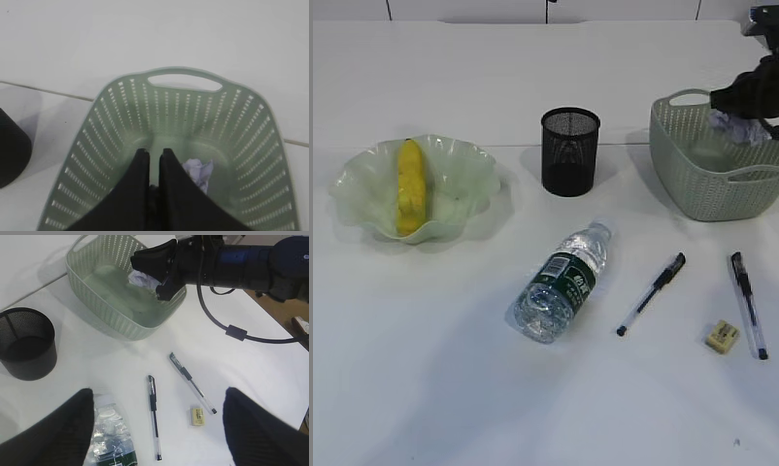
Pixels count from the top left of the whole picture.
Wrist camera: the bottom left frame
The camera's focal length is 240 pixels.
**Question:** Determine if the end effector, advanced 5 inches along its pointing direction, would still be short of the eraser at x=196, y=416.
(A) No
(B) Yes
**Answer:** B

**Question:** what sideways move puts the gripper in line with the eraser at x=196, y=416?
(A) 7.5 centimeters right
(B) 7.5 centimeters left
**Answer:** A

